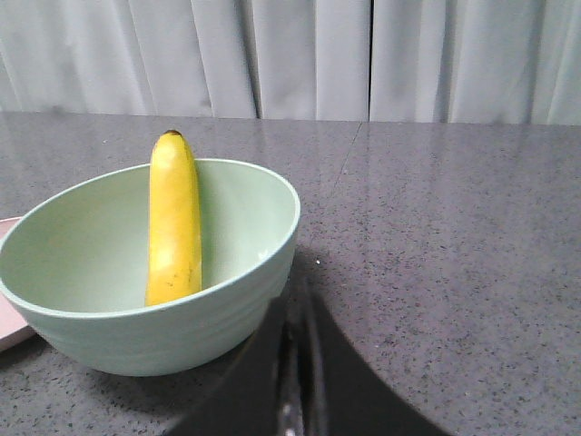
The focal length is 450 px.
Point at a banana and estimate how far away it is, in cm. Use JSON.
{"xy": [175, 218], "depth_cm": 34.6}
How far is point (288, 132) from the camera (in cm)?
72.3
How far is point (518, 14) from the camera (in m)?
0.608
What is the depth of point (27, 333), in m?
0.331
